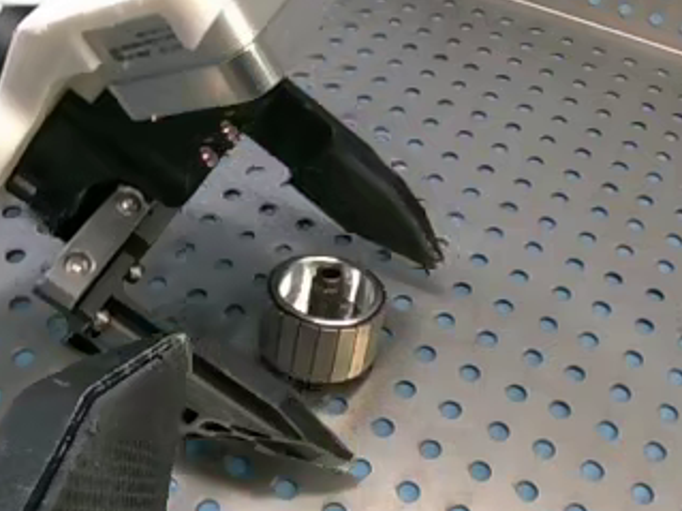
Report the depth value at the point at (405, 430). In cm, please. That's 23.7 cm.
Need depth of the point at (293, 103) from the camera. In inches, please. Its depth is about 9.6 in.
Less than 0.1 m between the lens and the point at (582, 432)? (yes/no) No
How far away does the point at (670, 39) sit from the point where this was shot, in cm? Depth: 37.8 cm.
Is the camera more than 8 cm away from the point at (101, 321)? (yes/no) Yes
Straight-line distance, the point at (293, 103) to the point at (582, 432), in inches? Roughly 4.9 in in a straight line.
